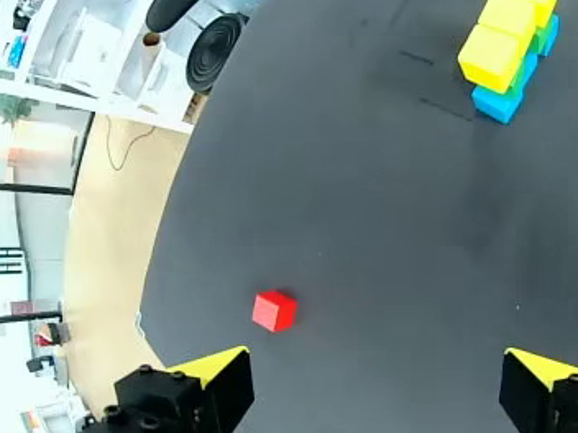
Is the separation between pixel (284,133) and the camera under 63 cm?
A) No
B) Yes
B) Yes
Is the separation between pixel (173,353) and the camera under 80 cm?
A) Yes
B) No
A) Yes
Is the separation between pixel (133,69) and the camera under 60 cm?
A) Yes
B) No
B) No
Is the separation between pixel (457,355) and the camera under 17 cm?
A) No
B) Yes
A) No
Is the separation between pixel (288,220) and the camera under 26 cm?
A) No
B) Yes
A) No
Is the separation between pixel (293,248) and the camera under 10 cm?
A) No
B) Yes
A) No
